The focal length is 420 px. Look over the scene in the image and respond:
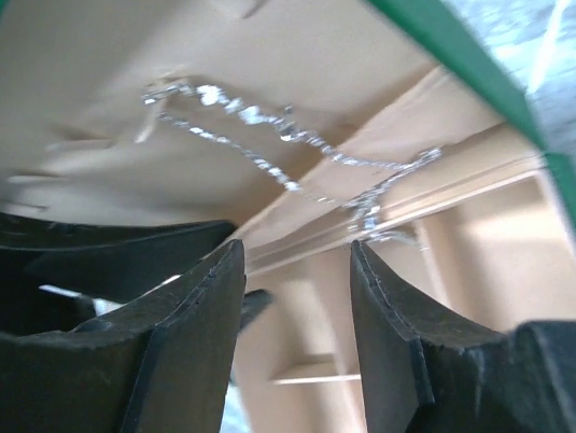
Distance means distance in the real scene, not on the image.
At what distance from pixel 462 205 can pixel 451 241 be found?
2.2cm

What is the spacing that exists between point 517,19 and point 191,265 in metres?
0.219

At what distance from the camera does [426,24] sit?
11.1 cm

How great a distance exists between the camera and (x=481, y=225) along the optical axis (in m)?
0.226

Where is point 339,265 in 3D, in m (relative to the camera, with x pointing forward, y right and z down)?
(0.285, 0.035, 0.033)

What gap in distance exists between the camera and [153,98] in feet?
0.472

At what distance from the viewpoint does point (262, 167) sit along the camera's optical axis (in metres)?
0.198

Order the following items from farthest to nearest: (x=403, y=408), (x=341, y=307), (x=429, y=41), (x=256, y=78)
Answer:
(x=341, y=307) > (x=256, y=78) > (x=429, y=41) > (x=403, y=408)

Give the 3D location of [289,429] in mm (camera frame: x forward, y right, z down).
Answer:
(313, 1, 154)

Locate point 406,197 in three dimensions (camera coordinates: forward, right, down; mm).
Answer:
(201, 57, -9)

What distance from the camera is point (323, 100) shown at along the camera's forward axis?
0.509 ft

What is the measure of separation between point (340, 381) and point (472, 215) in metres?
0.151

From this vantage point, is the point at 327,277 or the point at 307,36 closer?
the point at 307,36

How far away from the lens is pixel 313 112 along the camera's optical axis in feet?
0.532

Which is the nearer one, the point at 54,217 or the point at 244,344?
the point at 54,217

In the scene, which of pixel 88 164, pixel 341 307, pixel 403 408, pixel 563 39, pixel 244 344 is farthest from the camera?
pixel 244 344

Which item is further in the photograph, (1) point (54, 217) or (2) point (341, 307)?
(2) point (341, 307)

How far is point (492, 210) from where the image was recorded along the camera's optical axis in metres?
0.223

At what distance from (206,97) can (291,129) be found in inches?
1.53

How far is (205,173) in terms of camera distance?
0.198 m

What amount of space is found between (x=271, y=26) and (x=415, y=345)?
9.8cm

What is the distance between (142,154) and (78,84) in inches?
1.79

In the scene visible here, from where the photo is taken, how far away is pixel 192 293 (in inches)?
3.83
